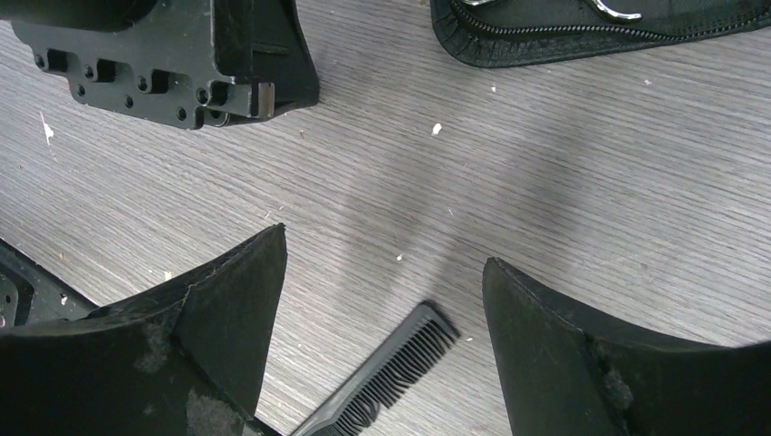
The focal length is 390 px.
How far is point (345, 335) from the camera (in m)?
0.20
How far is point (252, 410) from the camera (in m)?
0.12
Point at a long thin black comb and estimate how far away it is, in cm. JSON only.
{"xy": [424, 336], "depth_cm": 18.7}
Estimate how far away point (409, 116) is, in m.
0.18
